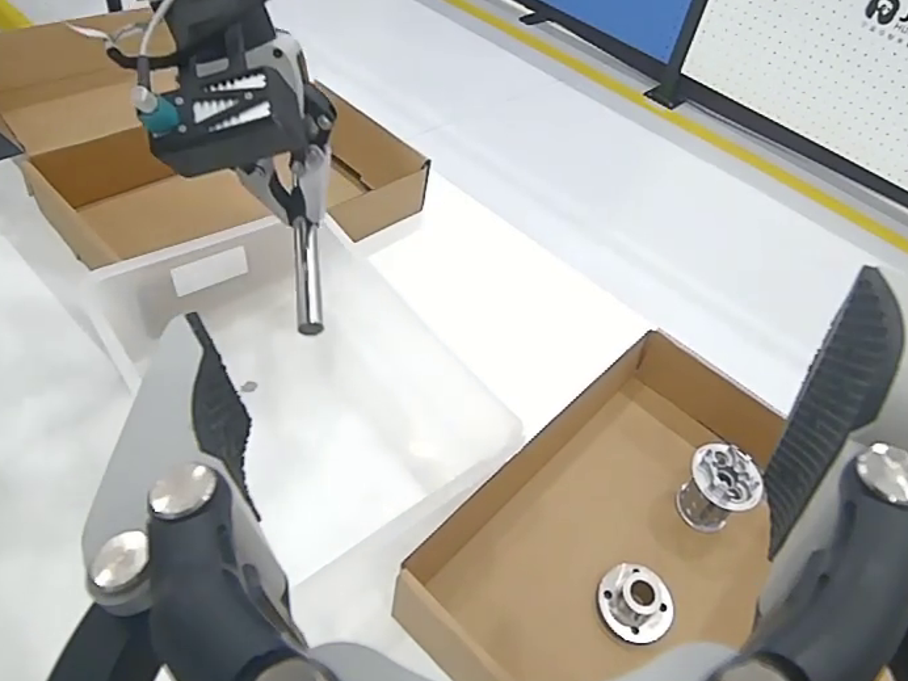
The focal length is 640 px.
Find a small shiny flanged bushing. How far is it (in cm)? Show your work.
Pixel: (723, 482)
Edge pixels: (678, 510), (752, 460)
Apparent span = √((752 − 678)² + (510 − 460)²) = 89 px
Physical span ≈ 7.2 cm
Distance = focal length × physical span ÷ apparent span = 640 × 7.2 ÷ 89 = 51.8 cm
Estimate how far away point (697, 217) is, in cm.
181.8
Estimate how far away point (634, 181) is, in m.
1.889
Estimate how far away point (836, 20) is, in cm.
183.1
